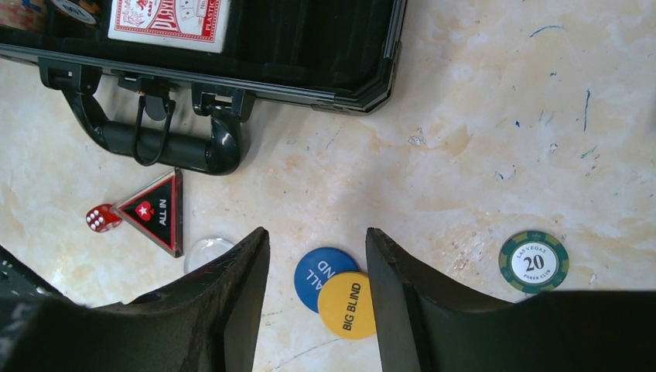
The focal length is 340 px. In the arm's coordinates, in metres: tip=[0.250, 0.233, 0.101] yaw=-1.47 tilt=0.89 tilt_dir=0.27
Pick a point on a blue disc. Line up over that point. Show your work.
Blue disc: pixel (326, 261)
Where the gripper would land: (347, 218)
Error right in the picture ~ -0.014 m
Error up in the picture ~ -0.031 m
Picture right, in the arm's axes = (cos(yaw), sin(yaw)) = (cos(-1.47), sin(-1.47)) = (0.101, -0.995)
Picture up, in the arm's axes = (-sin(yaw), cos(yaw)) = (0.995, 0.101)
Move = error right * picture right + error up * picture up = -0.014 * (0.101, -0.995) + (-0.031) * (0.995, 0.101) = (-0.032, 0.011) m
New position = tip + move = (0.250, 0.233) + (-0.032, 0.011) = (0.218, 0.244) m
Distance to move = sqrt((-0.032)**2 + 0.011**2) = 0.034 m
Lined up already (within 0.02 m)? 0.034 >= 0.02, so no
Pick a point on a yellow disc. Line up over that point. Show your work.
Yellow disc: pixel (345, 294)
Where the gripper would land: (347, 218)
Error right in the picture ~ 0.000 m
Error up in the picture ~ -0.052 m
Picture right, in the arm's axes = (cos(yaw), sin(yaw)) = (cos(-1.47), sin(-1.47)) = (0.101, -0.995)
Picture up, in the arm's axes = (-sin(yaw), cos(yaw)) = (0.995, 0.101)
Move = error right * picture right + error up * picture up = 0.000 * (0.101, -0.995) + (-0.052) * (0.995, 0.101) = (-0.052, -0.005) m
New position = tip + move = (0.250, 0.233) + (-0.052, -0.005) = (0.198, 0.228) m
Distance to move = sqrt((-0.052)**2 + (-0.005)**2) = 0.052 m
Lined up already (within 0.02 m)? 0.052 >= 0.02, so no
